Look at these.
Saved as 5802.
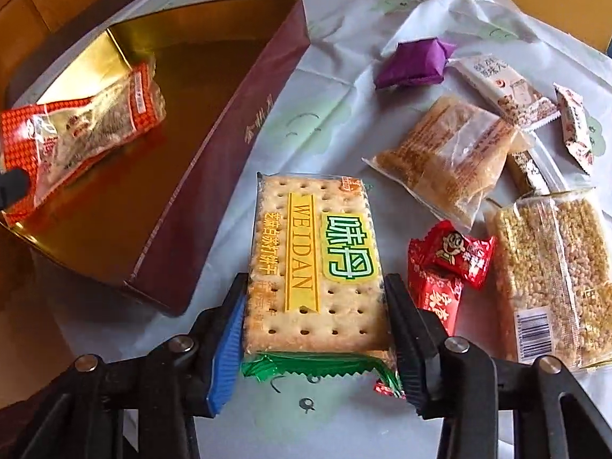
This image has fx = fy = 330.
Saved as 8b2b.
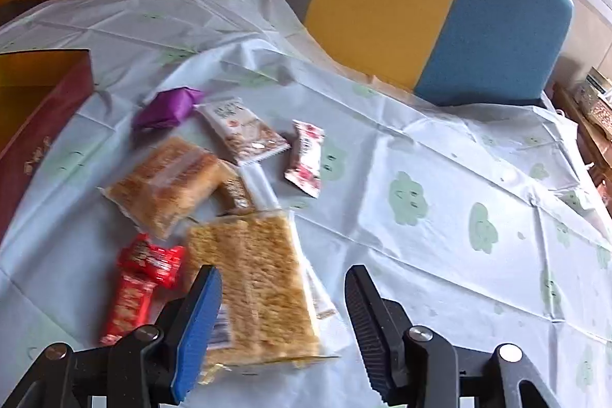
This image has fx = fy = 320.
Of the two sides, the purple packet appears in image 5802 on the right.
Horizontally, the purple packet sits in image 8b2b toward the left.
